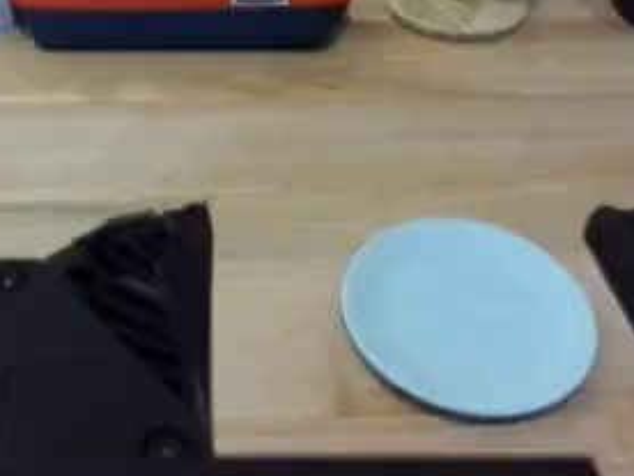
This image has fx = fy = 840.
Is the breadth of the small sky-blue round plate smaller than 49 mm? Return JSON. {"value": false}
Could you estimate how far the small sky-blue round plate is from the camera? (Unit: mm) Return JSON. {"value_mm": 389}
